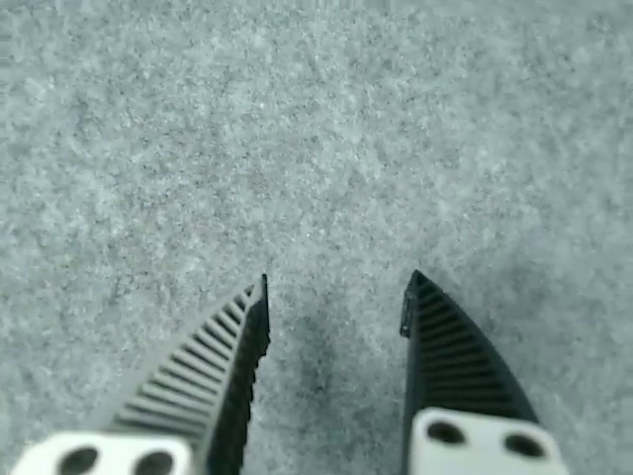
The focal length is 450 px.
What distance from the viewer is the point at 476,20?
16.6cm

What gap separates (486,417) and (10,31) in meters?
0.185

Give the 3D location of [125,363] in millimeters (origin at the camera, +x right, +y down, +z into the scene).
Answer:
(-63, 42, 150)

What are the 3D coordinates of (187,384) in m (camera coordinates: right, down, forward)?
(-0.025, 0.029, 0.089)

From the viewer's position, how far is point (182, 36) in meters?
0.157

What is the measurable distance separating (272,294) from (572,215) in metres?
0.113

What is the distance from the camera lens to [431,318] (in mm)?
108

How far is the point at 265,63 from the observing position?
0.159m

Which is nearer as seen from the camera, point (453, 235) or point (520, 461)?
point (520, 461)

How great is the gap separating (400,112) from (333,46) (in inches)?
1.32

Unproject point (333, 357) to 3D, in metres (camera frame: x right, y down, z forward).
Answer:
(0.007, 0.041, 0.155)

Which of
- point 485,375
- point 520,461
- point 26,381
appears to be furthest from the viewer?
point 26,381

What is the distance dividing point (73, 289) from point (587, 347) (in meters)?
0.181

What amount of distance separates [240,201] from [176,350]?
0.229 ft

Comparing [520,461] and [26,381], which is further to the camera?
[26,381]

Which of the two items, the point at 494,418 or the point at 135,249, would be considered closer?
the point at 494,418

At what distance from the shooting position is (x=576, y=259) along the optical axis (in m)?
0.163

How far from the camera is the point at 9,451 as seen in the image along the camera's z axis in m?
0.145

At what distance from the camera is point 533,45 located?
0.547ft

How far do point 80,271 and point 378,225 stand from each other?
0.103m

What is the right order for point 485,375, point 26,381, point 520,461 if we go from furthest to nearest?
1. point 26,381
2. point 485,375
3. point 520,461

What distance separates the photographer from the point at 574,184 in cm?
16.5

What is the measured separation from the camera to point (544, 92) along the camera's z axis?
0.166m
